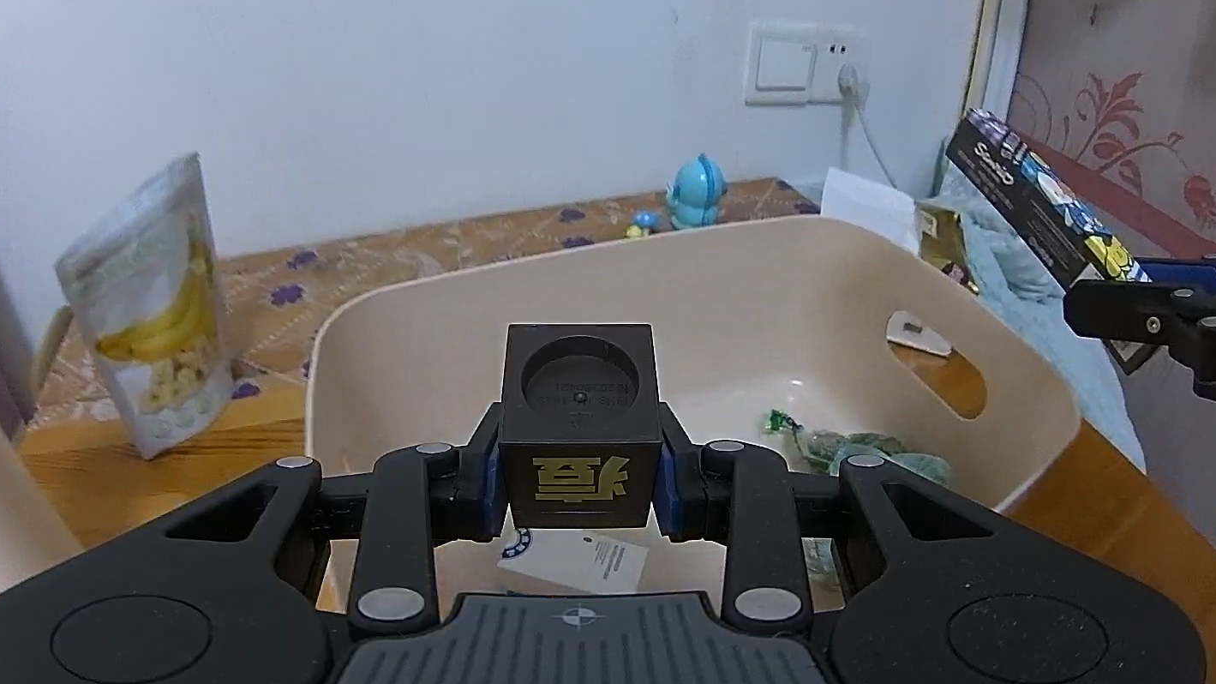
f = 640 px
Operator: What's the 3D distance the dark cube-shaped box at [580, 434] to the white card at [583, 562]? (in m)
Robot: 0.161 m
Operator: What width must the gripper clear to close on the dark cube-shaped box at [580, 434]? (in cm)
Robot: 3.0 cm
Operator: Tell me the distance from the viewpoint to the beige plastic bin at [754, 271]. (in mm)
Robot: 353 mm
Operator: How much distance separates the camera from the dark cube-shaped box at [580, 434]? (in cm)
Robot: 11.4 cm
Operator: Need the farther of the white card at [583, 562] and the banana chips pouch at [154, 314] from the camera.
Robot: the banana chips pouch
